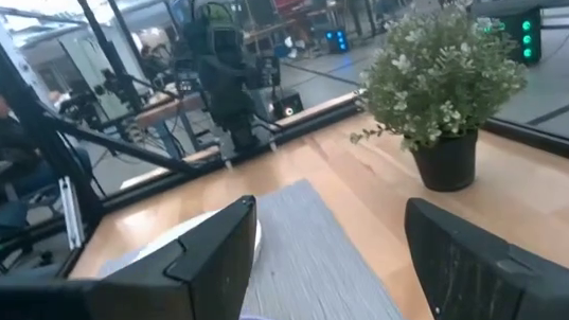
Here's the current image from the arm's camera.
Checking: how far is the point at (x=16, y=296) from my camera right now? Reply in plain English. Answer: It's roughly 0.03m from the lens.
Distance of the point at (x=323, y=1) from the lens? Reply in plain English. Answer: Estimated at 4.27m.
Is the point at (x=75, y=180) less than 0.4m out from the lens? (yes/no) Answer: no
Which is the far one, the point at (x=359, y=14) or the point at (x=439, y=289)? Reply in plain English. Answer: That's the point at (x=359, y=14).
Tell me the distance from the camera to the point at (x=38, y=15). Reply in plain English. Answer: The camera is 2.96m from the point at (x=38, y=15).
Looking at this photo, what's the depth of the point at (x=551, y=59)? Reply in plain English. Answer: 3.11m or so.
